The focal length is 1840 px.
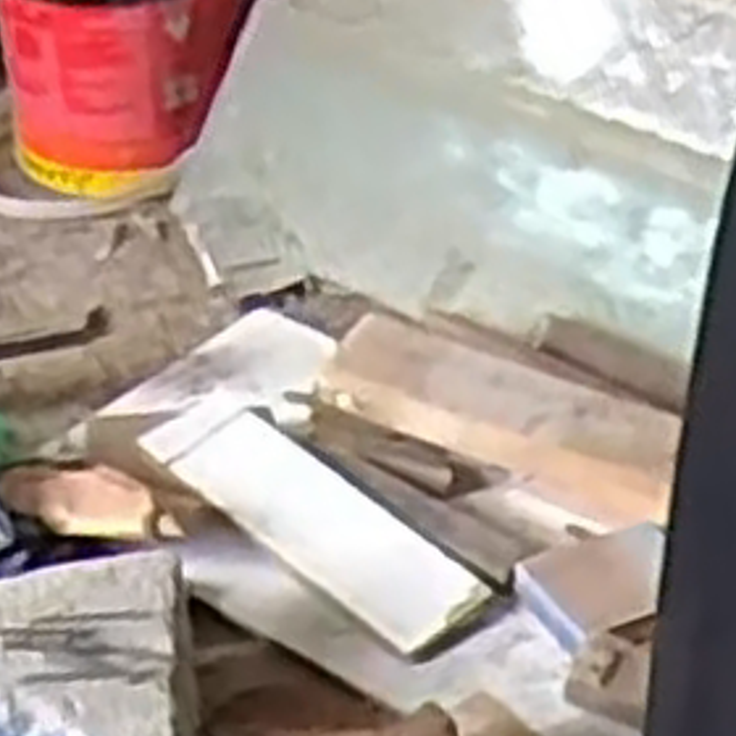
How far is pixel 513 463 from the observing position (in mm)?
889

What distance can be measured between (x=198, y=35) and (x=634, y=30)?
0.259m

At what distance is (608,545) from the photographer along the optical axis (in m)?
0.866

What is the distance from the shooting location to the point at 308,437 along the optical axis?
919 mm

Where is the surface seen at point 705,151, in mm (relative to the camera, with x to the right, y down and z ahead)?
(180, -115, 1001)

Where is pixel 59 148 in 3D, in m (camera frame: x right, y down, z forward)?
(-0.192, -0.136, 1.149)

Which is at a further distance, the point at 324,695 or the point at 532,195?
the point at 532,195

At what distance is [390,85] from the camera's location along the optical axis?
3.489 feet

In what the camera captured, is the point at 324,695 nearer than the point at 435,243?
Yes

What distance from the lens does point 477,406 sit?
89.2 cm

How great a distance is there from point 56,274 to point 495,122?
26.8 cm

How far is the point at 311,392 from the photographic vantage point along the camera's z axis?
941mm

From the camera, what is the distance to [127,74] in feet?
3.561

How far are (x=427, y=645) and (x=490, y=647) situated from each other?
2.9 centimetres

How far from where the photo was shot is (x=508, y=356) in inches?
36.06

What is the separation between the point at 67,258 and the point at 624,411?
0.369 m

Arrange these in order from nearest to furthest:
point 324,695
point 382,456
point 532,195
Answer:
point 324,695 → point 382,456 → point 532,195

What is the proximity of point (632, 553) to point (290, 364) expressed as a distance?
222mm

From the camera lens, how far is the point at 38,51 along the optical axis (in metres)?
1.104

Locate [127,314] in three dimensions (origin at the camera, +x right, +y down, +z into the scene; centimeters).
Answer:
(-13.7, -3.1, 104.7)

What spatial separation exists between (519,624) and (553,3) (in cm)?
37.4

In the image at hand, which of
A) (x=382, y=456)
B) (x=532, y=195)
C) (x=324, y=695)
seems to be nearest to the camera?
(x=324, y=695)
